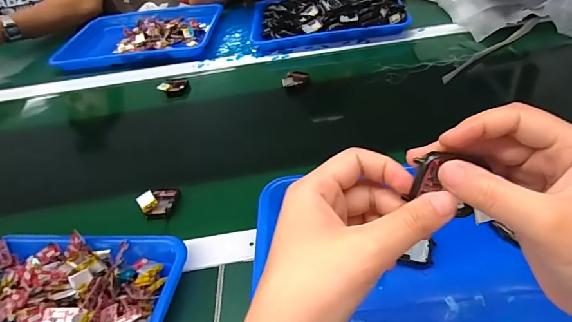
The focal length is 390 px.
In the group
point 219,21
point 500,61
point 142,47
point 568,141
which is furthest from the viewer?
point 219,21

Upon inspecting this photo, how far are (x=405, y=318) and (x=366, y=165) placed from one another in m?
0.20

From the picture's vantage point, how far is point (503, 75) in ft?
5.18

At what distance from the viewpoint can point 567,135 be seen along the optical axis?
0.597 feet

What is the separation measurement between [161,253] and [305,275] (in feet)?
1.03

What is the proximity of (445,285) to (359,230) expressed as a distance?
22.3 cm

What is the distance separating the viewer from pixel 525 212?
0.17 metres

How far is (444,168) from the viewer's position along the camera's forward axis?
196 millimetres

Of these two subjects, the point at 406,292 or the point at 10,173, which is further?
the point at 10,173

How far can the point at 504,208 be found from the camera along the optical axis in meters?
0.17

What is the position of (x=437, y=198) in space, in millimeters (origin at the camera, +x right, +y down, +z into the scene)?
(79, 19, 195)

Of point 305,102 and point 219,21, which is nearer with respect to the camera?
point 219,21

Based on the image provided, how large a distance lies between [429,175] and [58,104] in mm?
1423

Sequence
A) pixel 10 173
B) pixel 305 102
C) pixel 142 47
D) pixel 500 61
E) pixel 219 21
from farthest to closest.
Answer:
pixel 10 173, pixel 305 102, pixel 219 21, pixel 142 47, pixel 500 61

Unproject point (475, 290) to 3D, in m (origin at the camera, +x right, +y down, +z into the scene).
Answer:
(0.173, 0.117, 0.348)

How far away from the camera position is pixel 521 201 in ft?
0.57

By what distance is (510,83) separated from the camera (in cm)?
157.1

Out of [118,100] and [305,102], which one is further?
[118,100]

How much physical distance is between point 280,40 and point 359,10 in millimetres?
170

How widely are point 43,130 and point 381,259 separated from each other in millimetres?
1442

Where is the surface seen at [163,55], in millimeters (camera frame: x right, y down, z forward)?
(-244, -217, 814)

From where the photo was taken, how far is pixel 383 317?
353 millimetres

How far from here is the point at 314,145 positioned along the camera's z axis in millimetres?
1119
